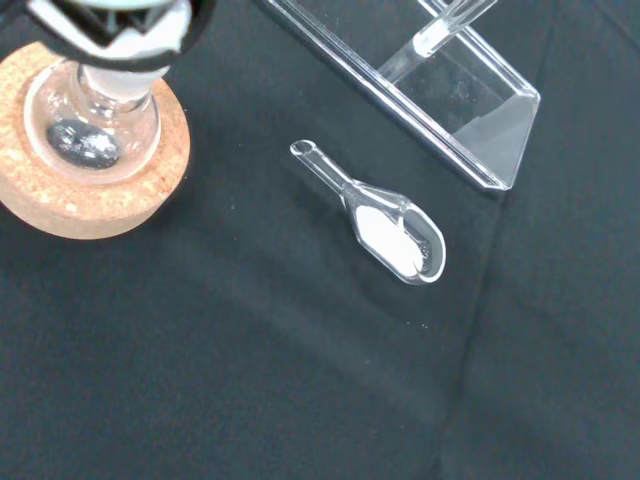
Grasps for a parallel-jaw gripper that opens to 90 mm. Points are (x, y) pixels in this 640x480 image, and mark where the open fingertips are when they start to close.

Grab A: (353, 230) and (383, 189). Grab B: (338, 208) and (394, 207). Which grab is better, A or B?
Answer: A

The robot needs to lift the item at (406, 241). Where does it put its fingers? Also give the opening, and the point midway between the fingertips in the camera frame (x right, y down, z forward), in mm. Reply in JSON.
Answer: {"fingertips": [[354, 253], [401, 185]], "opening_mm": 58, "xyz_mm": [31, -13, 338]}

